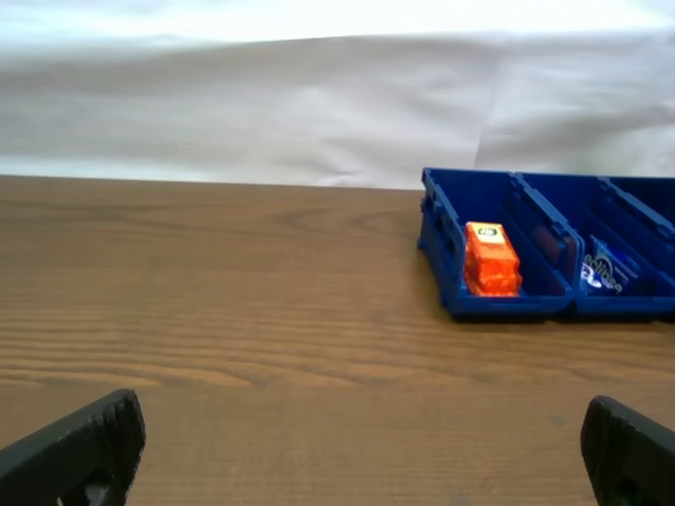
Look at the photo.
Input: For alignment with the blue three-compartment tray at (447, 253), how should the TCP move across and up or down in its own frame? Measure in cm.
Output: Go 6.3 centimetres to the right and 10.2 centimetres down.
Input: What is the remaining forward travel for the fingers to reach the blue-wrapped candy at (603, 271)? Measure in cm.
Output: About 31.5 centimetres along the axis.
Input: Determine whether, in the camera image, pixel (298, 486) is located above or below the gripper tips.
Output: Pixel (298, 486) appears below the gripper tips in the camera image.
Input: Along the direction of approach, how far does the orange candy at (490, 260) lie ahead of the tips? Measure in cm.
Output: 29.7 centimetres in the pointing direction.
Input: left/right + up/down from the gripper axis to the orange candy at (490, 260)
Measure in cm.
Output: The sideways and vertical offset from the gripper's axis to the orange candy at (490, 260) is 10.3 centimetres to the right and 11.2 centimetres down.
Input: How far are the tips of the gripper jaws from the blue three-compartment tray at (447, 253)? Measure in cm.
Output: Something like 31.1 centimetres.
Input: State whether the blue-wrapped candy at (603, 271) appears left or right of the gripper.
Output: Confirmed: right.
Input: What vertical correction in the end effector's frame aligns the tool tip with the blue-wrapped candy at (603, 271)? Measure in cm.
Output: For the arm to point straight at the blue-wrapped candy at (603, 271), its up/down shift in the gripper frame is 13.0 centimetres down.
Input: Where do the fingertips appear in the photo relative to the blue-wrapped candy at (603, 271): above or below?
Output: In the photo, the fingertips are below the blue-wrapped candy at (603, 271).
